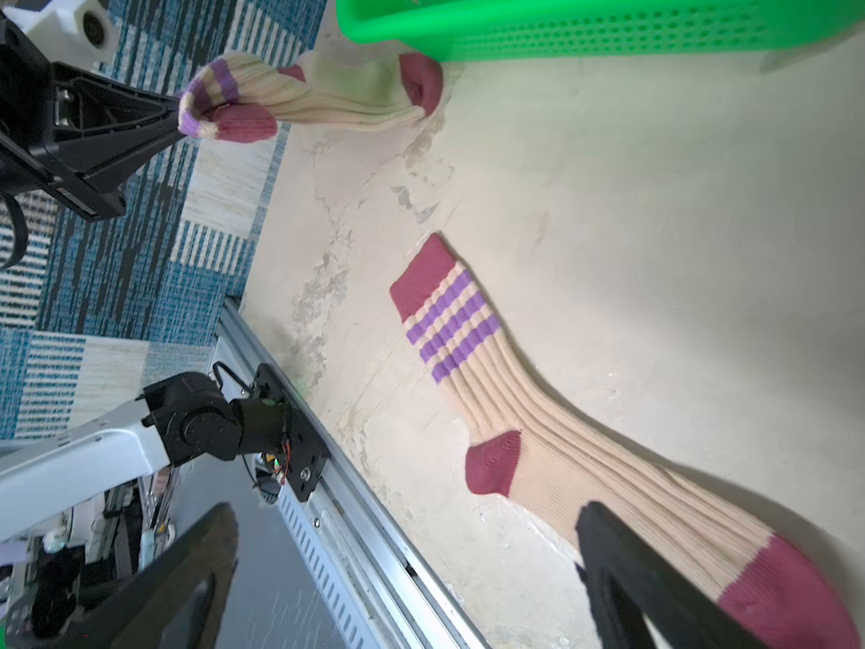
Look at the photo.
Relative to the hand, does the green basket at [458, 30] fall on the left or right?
right
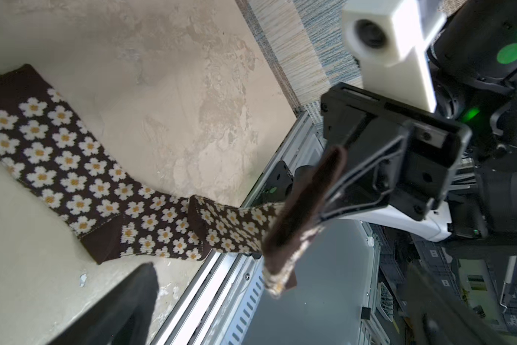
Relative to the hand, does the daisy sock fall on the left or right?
left
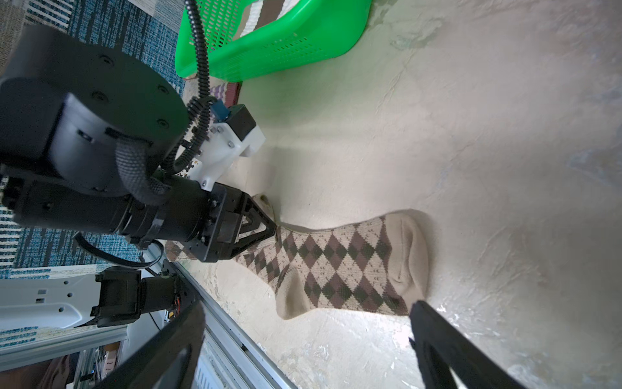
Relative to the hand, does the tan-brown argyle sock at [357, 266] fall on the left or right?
right
